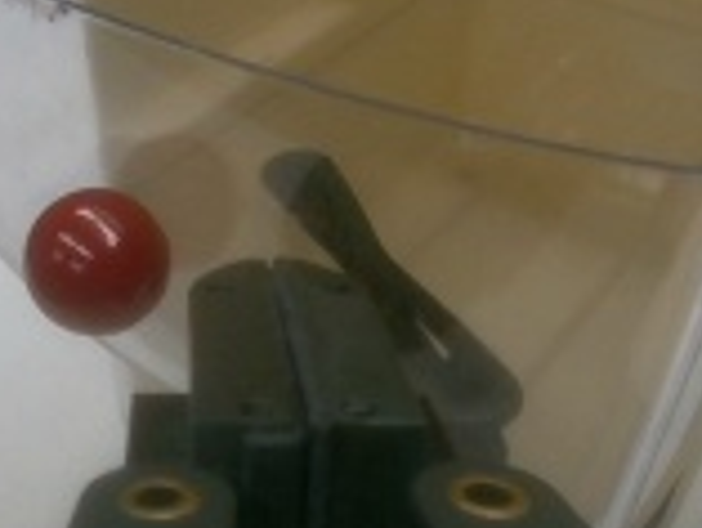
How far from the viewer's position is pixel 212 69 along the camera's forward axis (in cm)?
8.7

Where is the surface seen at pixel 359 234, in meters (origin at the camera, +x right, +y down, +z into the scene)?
(0.001, -0.003, 0.089)

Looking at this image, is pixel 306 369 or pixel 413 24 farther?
pixel 413 24

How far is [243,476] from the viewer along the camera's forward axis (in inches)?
2.92

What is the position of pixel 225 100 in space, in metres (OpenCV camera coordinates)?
(-0.012, -0.015, 0.089)

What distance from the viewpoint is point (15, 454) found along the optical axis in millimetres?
255

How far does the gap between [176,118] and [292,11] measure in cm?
13.6

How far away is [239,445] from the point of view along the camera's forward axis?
0.247 ft

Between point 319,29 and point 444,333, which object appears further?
point 319,29

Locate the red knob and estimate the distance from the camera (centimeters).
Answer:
[100,261], 10.1 centimeters

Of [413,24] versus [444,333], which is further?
[413,24]

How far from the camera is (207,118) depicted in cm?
9.1

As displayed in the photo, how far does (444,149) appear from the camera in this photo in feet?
0.26

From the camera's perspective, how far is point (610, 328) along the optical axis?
0.08m

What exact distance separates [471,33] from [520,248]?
0.23 meters

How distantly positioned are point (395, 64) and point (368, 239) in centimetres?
18.7

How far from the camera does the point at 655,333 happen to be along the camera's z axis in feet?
0.27

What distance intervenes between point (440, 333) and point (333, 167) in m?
0.02
